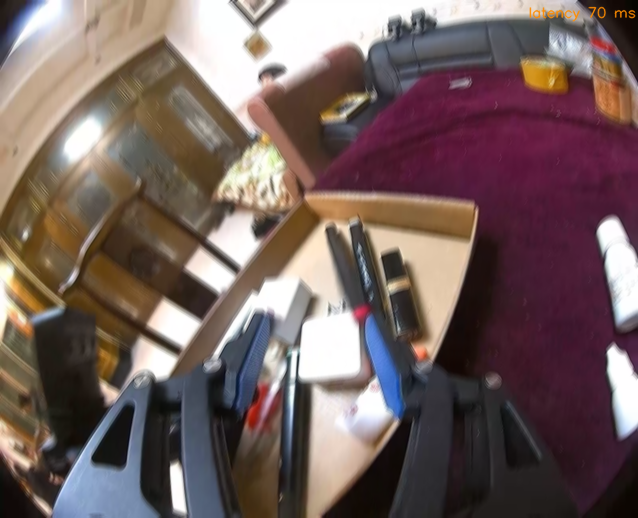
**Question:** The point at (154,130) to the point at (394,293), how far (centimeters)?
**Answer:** roughly 321.7 centimeters

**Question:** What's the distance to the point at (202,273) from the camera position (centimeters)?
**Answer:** roughly 221.9 centimeters

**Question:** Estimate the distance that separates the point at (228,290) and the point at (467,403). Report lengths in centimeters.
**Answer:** roughly 23.9 centimeters

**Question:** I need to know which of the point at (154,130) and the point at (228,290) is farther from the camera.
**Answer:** the point at (154,130)

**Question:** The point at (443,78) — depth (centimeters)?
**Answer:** roughly 41.7 centimeters

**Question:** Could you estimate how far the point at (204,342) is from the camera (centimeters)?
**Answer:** roughly 23.4 centimeters

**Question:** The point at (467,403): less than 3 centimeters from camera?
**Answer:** no

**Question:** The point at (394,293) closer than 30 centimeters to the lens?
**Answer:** yes

